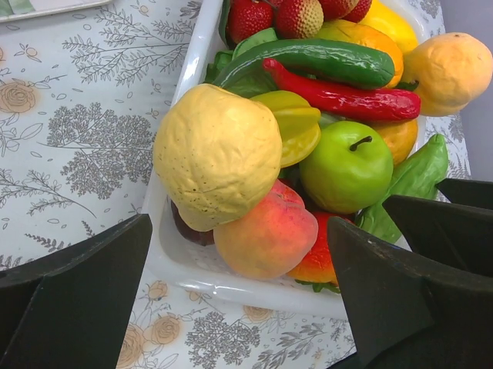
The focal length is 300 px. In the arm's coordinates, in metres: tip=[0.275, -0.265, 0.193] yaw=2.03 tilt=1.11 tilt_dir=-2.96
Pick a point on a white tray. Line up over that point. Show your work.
White tray: at (182, 263)
Going straight down, the gripper lands at: (215, 225)
Gap right in the image ≈ -0.004 m
Gap up in the image ≈ -0.025 m
Image right, in the arm's axes = (cos(yaw), sin(yaw)) = (cos(2.03), sin(2.03)) = (-0.443, 0.896)
Image up, in the arm's axes = (-sin(yaw), cos(yaw)) = (-0.896, -0.443)
Move = gap right × image right + gap up × image up = -0.004 × (-0.443, 0.896) + (-0.025) × (-0.896, -0.443) = (0.024, 0.007) m
Goal = tip + move = (0.275, -0.265) + (0.024, 0.007) = (0.299, -0.258) m
Length of the move = √(0.024² + 0.007²) = 0.025 m
Lined up to begin with (within 0.02 m)? 0.025 ≥ 0.02, so no
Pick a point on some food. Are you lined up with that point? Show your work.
Food: at (347, 173)
Going straight down, the gripper lands at: (215, 225)
Gap right in the image ≈ 0.112 m
Gap up in the image ≈ 0.042 m
Image right, in the arm's axes = (cos(yaw), sin(yaw)) = (cos(2.03), sin(2.03)) = (-0.443, 0.896)
Image up, in the arm's axes = (-sin(yaw), cos(yaw)) = (-0.896, -0.443)
Move = gap right × image right + gap up × image up = 0.112 × (-0.443, 0.896) + 0.042 × (-0.896, -0.443) = (-0.087, 0.082) m
Goal = tip + move = (0.275, -0.265) + (-0.087, 0.082) = (0.188, -0.183) m
Length of the move = √((-0.087)² + 0.082²) = 0.120 m
Lined up (within 0.02 m)? 0.120 ≥ 0.02, so no
